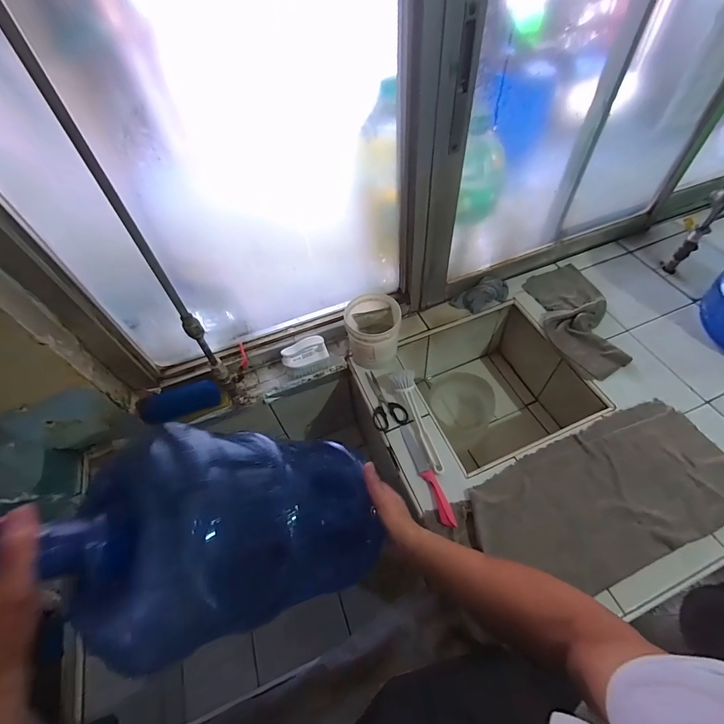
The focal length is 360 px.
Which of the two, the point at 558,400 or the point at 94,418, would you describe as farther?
the point at 558,400

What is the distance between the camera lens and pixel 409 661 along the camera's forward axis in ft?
1.596

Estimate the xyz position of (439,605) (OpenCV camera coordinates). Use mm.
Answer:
(112, 354, 520)

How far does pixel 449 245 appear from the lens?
755 millimetres

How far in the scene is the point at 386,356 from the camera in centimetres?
78.5

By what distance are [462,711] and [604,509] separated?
445mm

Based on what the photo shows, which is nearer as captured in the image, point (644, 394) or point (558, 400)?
point (644, 394)

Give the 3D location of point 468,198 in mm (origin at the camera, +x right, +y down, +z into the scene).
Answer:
(228, -351, 765)

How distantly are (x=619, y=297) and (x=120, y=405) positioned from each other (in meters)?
1.125

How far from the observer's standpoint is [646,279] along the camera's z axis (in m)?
0.879

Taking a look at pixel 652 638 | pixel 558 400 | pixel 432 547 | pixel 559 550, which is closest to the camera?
pixel 432 547

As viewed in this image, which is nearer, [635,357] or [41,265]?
[41,265]

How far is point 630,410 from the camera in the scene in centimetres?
69.0

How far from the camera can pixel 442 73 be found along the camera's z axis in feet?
1.626

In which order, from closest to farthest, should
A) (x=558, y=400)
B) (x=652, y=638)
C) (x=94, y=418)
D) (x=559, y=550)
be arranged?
(x=559, y=550), (x=94, y=418), (x=558, y=400), (x=652, y=638)

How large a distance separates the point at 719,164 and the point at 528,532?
1338 millimetres

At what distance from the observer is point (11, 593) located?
29.8 centimetres

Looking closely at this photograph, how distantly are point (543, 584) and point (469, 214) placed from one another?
68.3 centimetres

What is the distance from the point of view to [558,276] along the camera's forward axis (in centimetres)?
89.4

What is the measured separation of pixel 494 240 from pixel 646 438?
0.506 m

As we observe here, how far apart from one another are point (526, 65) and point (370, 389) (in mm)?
1615

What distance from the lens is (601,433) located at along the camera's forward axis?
0.673 metres

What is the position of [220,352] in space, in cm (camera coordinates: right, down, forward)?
(-30.4, -2.1, 77.4)
